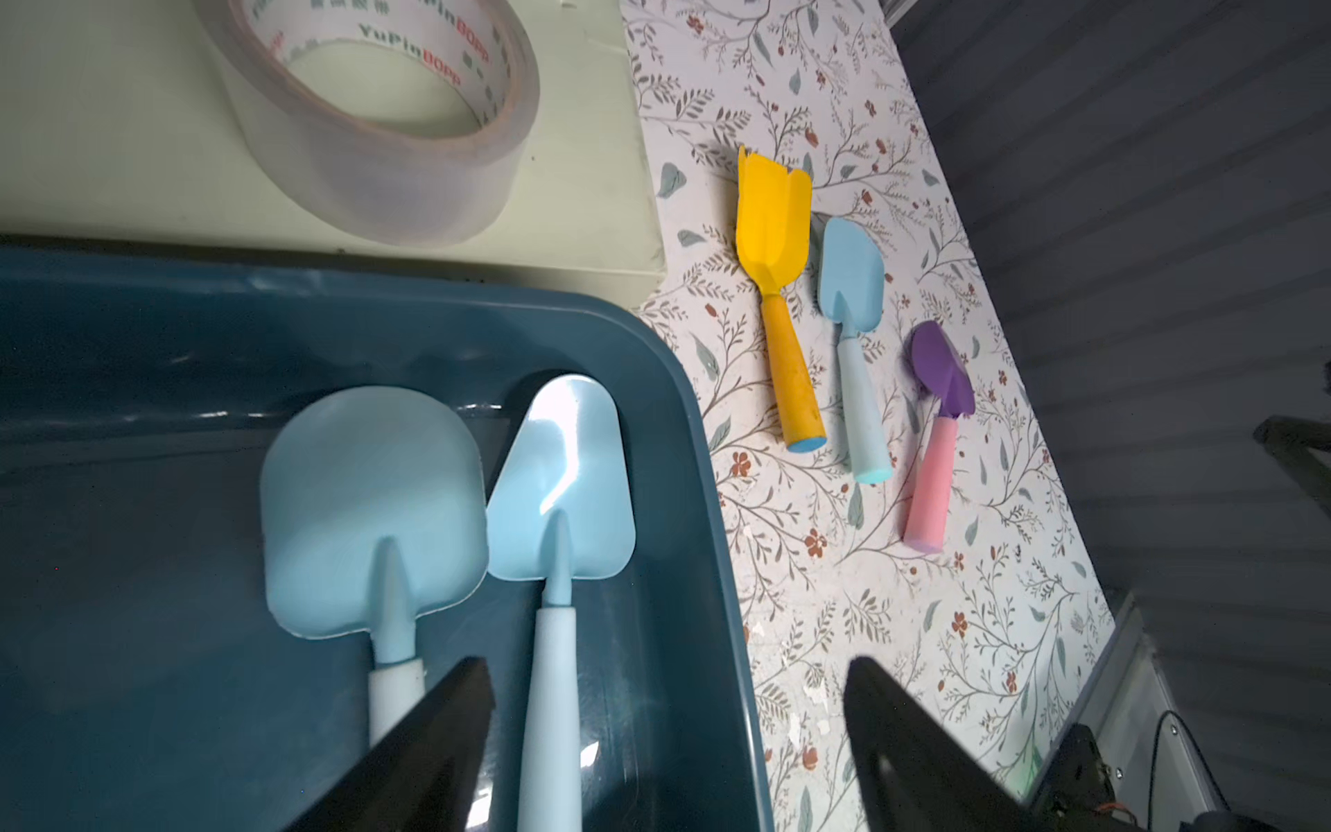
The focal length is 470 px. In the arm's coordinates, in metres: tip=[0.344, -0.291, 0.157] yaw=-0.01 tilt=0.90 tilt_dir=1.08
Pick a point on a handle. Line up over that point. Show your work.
Handle: pixel (797, 405)
Going straight down, the gripper lands at: (508, 619)
Gap right in the image ≈ 0.160 m
Gap up in the image ≈ 0.112 m
Image right, in the arm's axes = (cos(yaw), sin(yaw)) = (cos(-0.01), sin(-0.01)) = (1.000, -0.010)
Image up, in the arm's axes = (-sin(yaw), cos(yaw)) = (0.010, 1.000)
Move = gap right × image right + gap up × image up = 0.160 × (1.000, -0.010) + 0.112 × (0.010, 1.000) = (0.161, 0.110) m
New position = tip + move = (0.344, -0.291) + (0.161, 0.110) = (0.505, -0.181) m
Length of the move = √(0.161² + 0.110²) = 0.195 m
Lined up before the move (within 0.02 m)? 0.195 ≥ 0.02, so no
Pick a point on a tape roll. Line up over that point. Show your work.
Tape roll: pixel (399, 188)
Going straight down, the gripper lands at: (508, 619)
Gap right in the image ≈ -0.065 m
Gap up in the image ≈ 0.133 m
Image right, in the arm's axes = (cos(yaw), sin(yaw)) = (cos(-0.01), sin(-0.01)) = (1.000, -0.010)
Image up, in the arm's axes = (-sin(yaw), cos(yaw)) = (0.010, 1.000)
Move = gap right × image right + gap up × image up = -0.065 × (1.000, -0.010) + 0.133 × (0.010, 1.000) = (-0.064, 0.134) m
New position = tip + move = (0.344, -0.291) + (-0.064, 0.134) = (0.280, -0.157) m
Length of the move = √((-0.064)² + 0.134²) = 0.148 m
Lined up before the move (within 0.02 m)? 0.148 ≥ 0.02, so no
